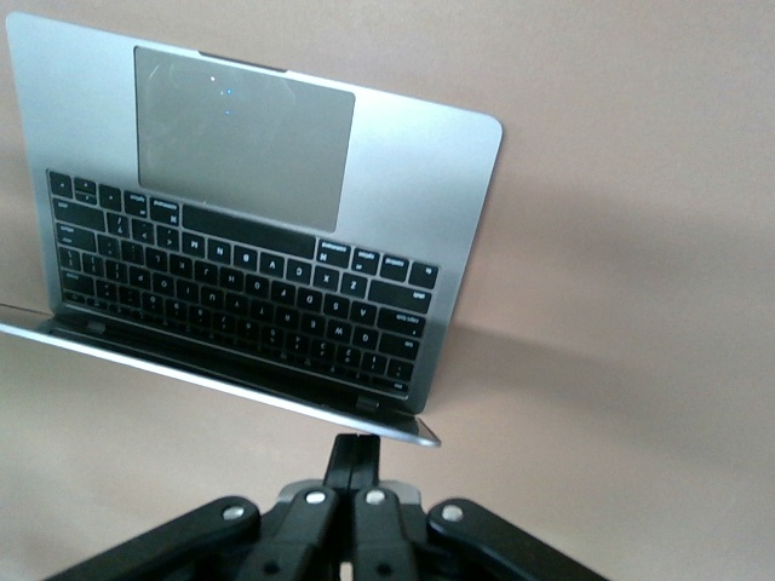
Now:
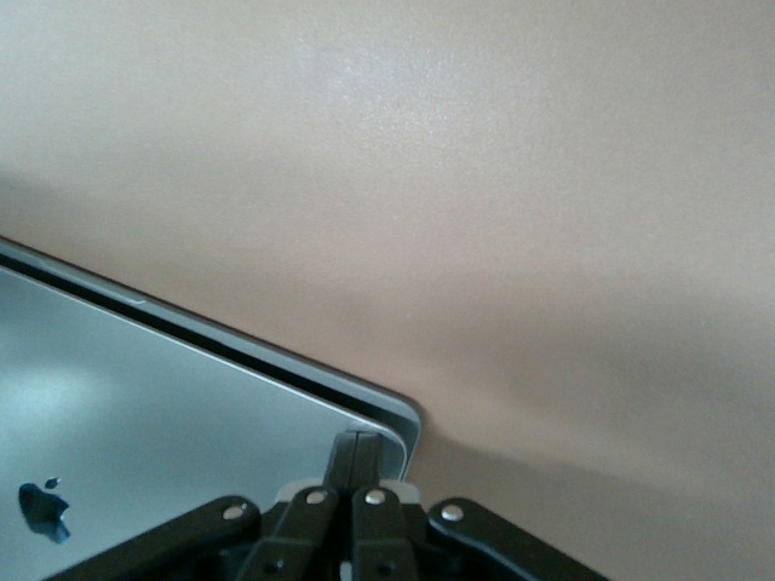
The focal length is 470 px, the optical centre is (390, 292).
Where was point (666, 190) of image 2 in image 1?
out of view
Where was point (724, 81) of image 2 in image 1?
out of view
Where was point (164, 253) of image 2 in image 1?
[295, 34]
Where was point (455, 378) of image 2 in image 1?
[522, 94]
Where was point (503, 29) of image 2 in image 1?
out of view
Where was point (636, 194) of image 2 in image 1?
out of view
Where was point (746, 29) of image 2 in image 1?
out of view
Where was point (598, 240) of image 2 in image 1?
out of view
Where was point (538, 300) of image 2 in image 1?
[578, 24]
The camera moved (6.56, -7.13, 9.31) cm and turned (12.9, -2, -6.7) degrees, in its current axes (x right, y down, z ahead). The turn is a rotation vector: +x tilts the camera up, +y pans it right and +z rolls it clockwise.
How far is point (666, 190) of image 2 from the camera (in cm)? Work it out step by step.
In image 1: out of view, so can't triangulate
Depth by eye ≈ 14.9 cm
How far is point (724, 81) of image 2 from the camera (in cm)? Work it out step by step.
In image 1: out of view, so can't triangulate
Depth by eye ≈ 14.1 cm
